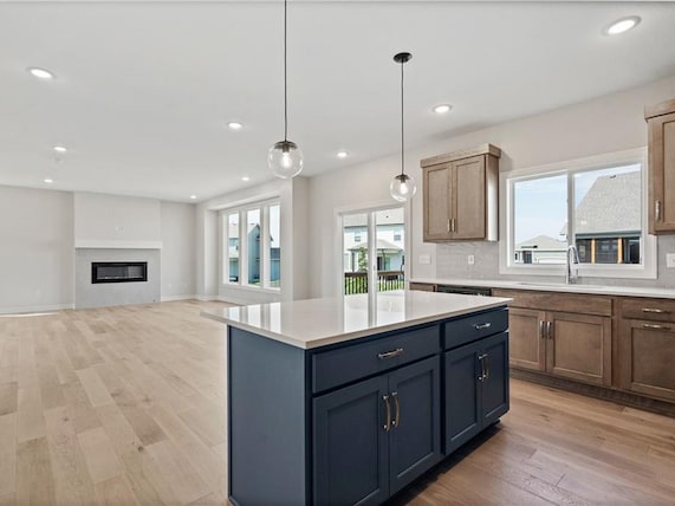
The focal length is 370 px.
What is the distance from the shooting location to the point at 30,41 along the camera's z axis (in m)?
2.48

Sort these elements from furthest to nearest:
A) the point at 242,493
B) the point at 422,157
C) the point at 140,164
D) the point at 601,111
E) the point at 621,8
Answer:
the point at 140,164 → the point at 422,157 → the point at 601,111 → the point at 621,8 → the point at 242,493

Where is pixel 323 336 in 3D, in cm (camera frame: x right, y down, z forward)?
(-6, 32, 139)

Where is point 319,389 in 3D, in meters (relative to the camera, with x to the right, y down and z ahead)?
(-0.07, 0.52, 1.39)

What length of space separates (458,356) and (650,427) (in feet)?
5.59

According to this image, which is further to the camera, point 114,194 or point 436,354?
point 114,194

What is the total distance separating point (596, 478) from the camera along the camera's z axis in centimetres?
202

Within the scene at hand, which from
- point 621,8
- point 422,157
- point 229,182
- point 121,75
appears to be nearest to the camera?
point 621,8

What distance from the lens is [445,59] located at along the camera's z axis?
2.85 m

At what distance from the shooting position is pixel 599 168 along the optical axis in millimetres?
3609

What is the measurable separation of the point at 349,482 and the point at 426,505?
54 cm

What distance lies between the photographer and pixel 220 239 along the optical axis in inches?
384

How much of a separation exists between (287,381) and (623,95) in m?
3.91

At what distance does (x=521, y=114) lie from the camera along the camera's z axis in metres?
3.92

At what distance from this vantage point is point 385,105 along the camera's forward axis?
373 centimetres

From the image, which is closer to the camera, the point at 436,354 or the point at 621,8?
the point at 436,354

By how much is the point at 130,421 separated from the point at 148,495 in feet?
3.15

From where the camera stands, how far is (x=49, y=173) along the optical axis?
20.7ft

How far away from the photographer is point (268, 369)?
5.06 ft

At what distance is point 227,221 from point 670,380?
28.9ft

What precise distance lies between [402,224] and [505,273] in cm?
177

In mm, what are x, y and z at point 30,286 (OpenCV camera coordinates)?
(-6594, 722, 7587)

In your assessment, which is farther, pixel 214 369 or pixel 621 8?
pixel 214 369
